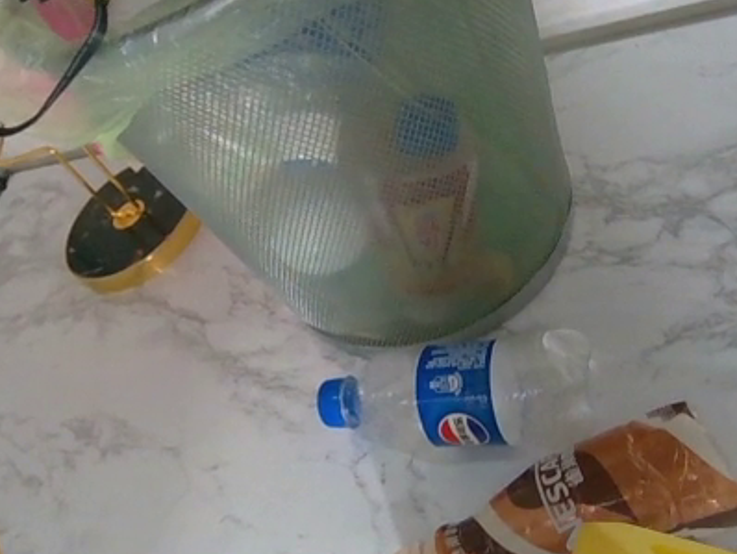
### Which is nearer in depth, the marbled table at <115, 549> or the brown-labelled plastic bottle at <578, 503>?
the brown-labelled plastic bottle

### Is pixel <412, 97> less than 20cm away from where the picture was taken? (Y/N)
N

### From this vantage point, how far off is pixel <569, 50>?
59.4cm

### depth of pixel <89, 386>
58.6cm

